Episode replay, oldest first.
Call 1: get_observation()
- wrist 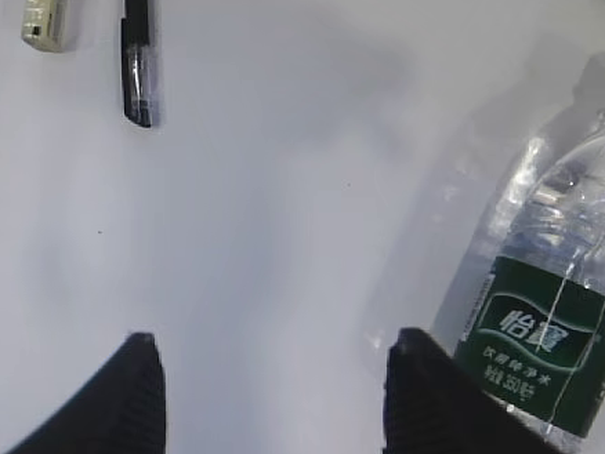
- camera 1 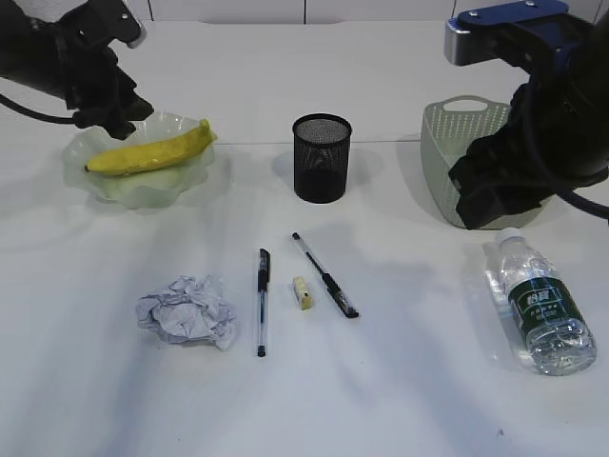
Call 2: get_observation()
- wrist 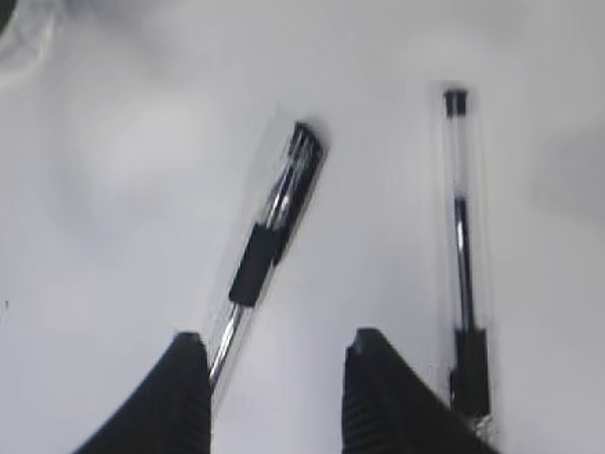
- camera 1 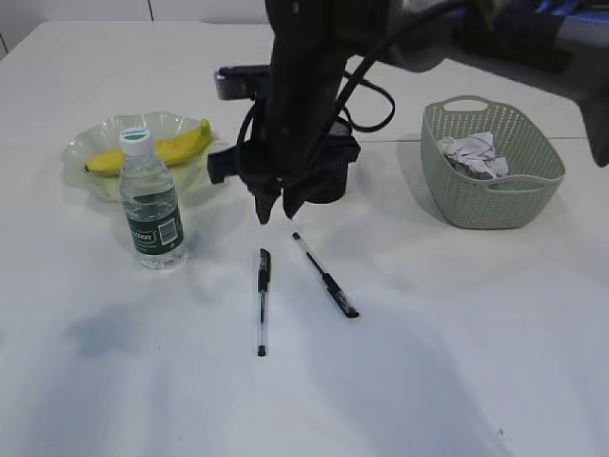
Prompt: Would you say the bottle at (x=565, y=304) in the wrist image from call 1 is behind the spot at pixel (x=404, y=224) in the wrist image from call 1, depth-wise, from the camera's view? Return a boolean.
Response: False

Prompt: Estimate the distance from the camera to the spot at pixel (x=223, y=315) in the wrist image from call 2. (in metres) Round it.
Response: 0.25 meters.

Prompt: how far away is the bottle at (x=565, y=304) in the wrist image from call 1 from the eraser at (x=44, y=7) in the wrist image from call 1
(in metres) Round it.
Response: 0.25 meters.

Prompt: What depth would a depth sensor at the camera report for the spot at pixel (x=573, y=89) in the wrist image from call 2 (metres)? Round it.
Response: 0.23 meters.

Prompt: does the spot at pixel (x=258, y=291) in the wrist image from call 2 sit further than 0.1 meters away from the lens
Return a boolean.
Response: True

